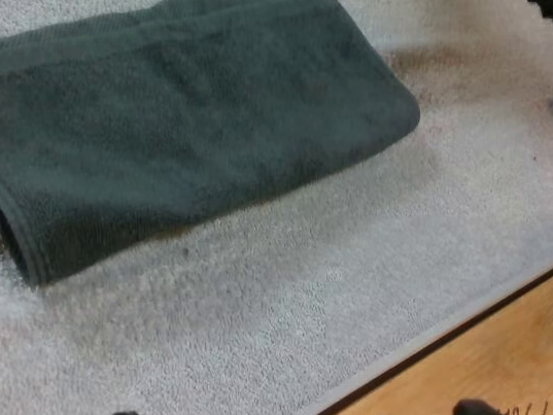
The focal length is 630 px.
[INFO] viewer distance to the spot at pixel (335, 27): 452 mm.
[INFO] distance camera to the spot at pixel (343, 303): 370 mm.
[INFO] farther from camera (the spot at pixel (426, 192) vs the spot at pixel (531, 109)): The spot at pixel (531, 109).
[INFO] the spot at pixel (230, 5) depth from viewpoint: 413 mm.
[INFO] camera range to the spot at pixel (209, 357): 317 mm.
[INFO] the spot at pixel (394, 394) distance from viewpoint: 360 mm.
